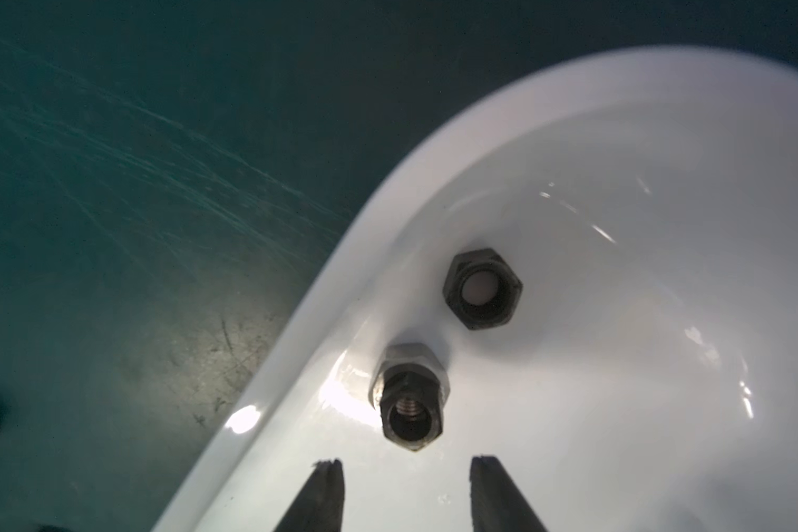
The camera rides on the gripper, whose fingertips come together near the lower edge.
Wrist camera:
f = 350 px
What do the fingertips have to move, sideways, up/down and forward/back, to reach the black nut at (483, 289)?
Answer: 0.9 inches right, then 1.5 inches up, then 1.5 inches forward
